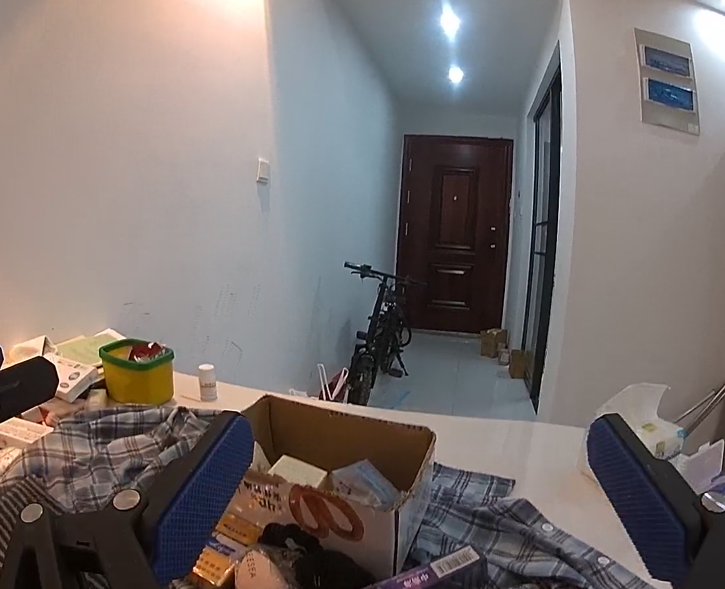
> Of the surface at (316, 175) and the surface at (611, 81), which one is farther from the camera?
the surface at (316, 175)
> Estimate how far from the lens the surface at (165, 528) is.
2.5 inches
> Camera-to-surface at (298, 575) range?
9.5 inches
